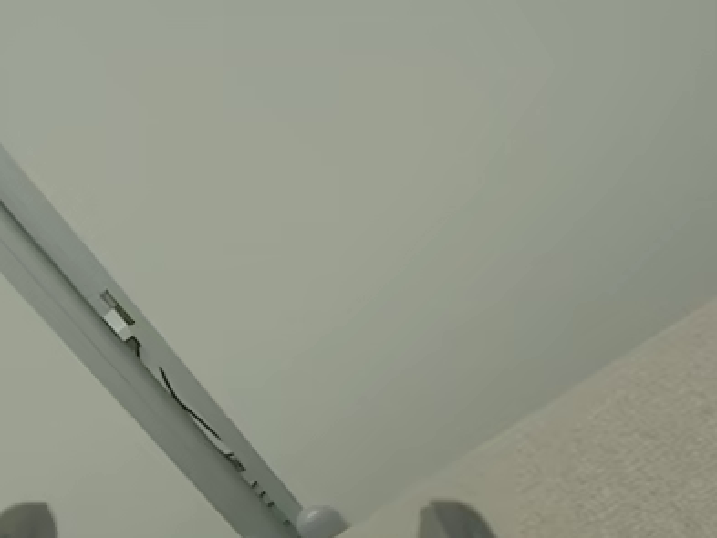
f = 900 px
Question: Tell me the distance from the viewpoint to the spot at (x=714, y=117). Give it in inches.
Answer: about 28.9 in

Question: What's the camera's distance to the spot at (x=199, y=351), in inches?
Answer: about 29.6 in

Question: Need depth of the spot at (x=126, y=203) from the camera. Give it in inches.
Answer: about 28.1 in

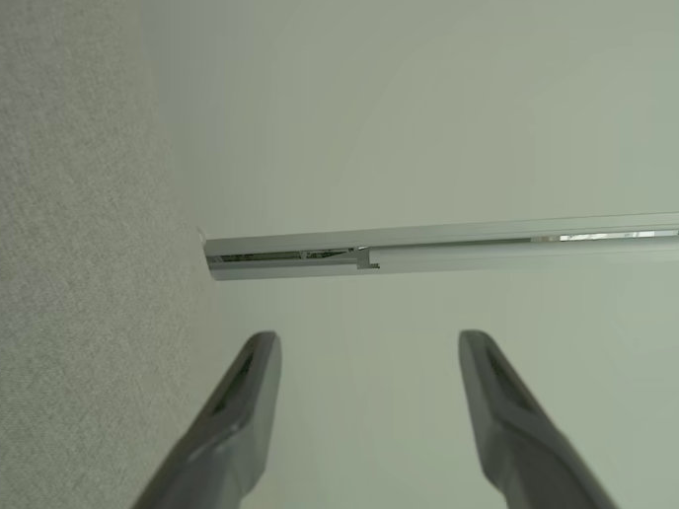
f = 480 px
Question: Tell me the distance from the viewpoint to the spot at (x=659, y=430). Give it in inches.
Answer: about 33.4 in

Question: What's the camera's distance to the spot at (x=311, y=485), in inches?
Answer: about 37.9 in

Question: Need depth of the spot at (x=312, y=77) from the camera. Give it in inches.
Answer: about 26.1 in

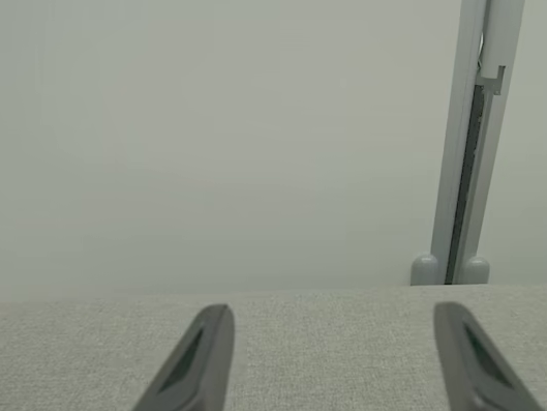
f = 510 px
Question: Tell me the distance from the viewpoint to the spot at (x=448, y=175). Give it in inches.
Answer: about 27.3 in

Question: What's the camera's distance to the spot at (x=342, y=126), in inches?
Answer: about 26.6 in

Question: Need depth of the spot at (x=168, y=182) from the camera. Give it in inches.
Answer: about 28.0 in

